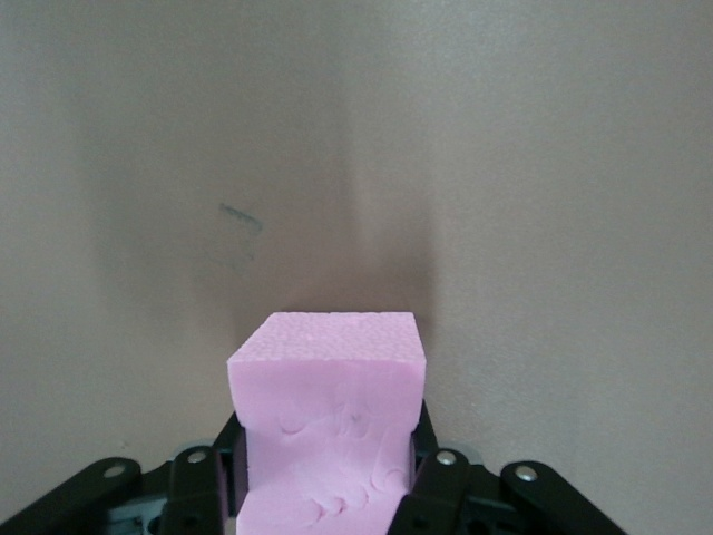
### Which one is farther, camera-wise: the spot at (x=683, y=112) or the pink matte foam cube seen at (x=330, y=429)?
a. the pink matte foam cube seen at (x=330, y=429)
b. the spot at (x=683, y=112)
b

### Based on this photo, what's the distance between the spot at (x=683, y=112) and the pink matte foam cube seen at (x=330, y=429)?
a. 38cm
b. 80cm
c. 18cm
c

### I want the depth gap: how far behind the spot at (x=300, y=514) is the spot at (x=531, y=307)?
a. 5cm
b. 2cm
a

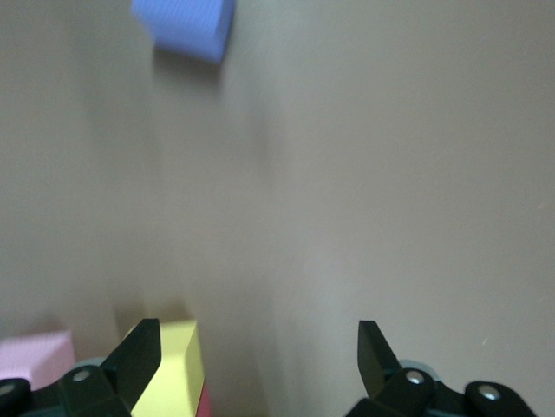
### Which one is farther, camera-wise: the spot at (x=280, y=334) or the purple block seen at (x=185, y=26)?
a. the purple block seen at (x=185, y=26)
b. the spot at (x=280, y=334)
b

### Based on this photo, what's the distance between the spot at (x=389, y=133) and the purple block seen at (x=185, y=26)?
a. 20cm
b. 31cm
a

